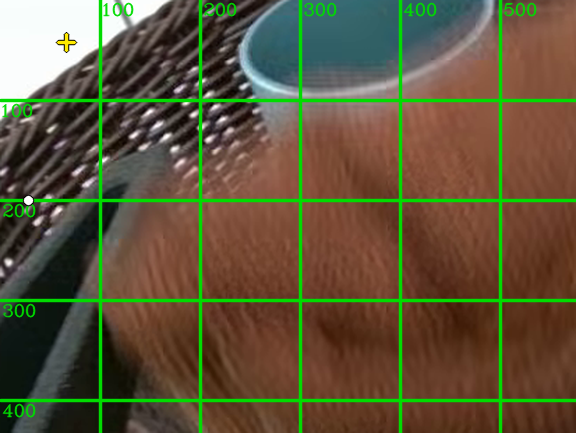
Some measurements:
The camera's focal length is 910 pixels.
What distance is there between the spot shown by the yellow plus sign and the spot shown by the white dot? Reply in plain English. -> Roughly 27.6 cm in a straight line.
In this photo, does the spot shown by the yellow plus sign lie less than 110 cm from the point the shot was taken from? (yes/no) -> yes
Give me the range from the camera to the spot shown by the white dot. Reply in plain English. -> I'd estimate 31.8 cm.
